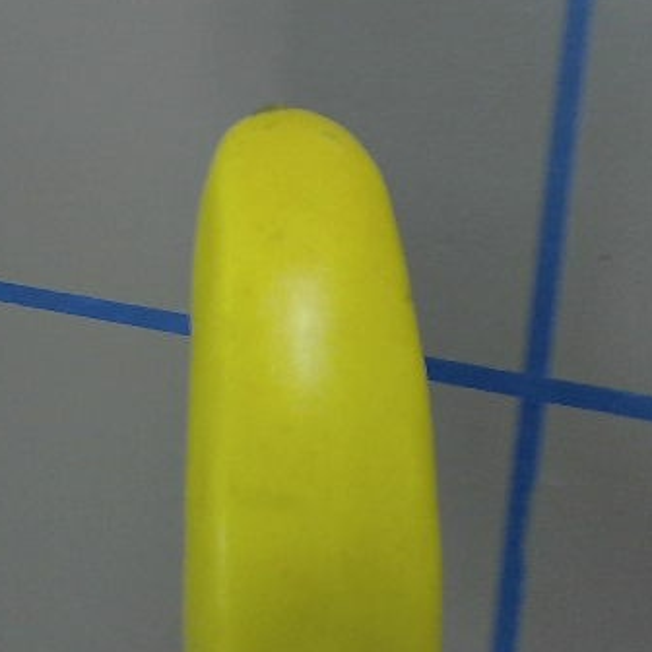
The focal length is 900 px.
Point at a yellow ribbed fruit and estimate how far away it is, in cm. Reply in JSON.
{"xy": [313, 532], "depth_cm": 11.7}
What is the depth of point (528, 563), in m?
0.37
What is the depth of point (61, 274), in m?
0.44
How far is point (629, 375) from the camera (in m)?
0.36
